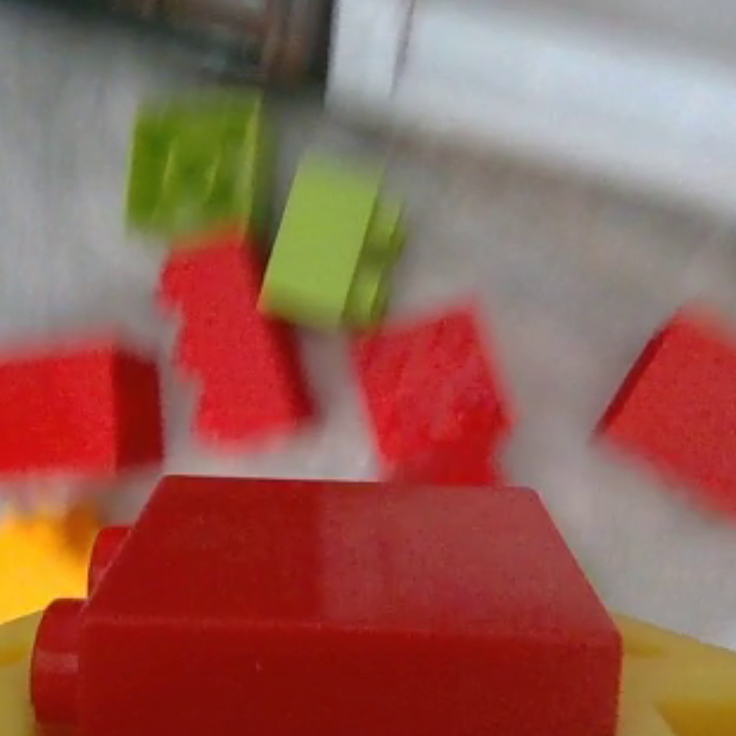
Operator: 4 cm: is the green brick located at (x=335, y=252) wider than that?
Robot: Nope.
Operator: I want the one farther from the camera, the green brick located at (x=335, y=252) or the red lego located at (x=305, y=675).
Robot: The green brick.
